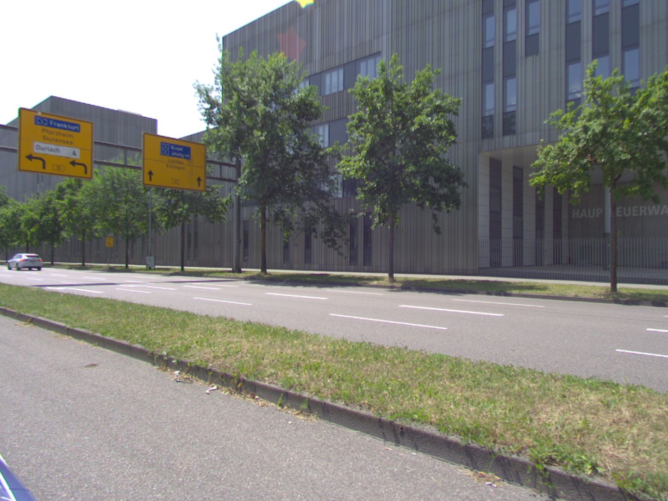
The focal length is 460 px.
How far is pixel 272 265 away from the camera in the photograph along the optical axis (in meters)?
39.5

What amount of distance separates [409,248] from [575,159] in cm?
1391

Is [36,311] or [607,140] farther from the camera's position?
[607,140]

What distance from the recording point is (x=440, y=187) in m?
23.0

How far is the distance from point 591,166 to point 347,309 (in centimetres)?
1008

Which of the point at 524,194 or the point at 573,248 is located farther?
the point at 573,248

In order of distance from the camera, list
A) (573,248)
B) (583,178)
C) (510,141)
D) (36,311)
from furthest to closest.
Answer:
1. (573,248)
2. (510,141)
3. (583,178)
4. (36,311)

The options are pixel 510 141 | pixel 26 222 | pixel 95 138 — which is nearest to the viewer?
pixel 510 141

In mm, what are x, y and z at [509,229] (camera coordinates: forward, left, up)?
(29948, -11696, 1362)

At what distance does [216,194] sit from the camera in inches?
1475

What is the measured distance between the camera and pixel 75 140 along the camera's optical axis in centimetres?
2442

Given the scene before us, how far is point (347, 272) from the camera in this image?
3368 cm

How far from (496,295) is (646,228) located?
26609 mm

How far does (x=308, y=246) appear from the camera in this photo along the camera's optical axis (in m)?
37.0

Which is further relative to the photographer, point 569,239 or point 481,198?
point 569,239

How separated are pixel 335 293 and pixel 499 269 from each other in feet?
48.0

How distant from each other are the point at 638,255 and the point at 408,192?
23747 mm

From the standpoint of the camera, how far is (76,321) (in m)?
8.64

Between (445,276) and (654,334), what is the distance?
65.9 ft

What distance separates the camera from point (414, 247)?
29.7 m

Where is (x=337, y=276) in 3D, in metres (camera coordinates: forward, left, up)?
(29.83, -0.24, -1.61)

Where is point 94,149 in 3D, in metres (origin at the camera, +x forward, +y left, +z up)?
(24.85, 12.49, 5.12)

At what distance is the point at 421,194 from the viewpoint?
2026cm
